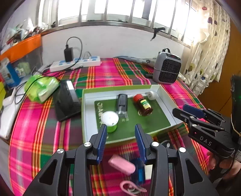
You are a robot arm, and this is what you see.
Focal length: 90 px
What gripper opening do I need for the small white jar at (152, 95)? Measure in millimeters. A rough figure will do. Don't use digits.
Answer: Thirty-one millimetres.
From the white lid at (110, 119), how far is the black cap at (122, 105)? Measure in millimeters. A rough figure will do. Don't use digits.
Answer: Fifty-four millimetres.
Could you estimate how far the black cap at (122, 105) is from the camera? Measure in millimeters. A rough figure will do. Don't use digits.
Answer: Two hundred nineteen millimetres.
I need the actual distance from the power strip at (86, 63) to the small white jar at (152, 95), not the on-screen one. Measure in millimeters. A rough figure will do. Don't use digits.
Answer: Three hundred thirteen millimetres.
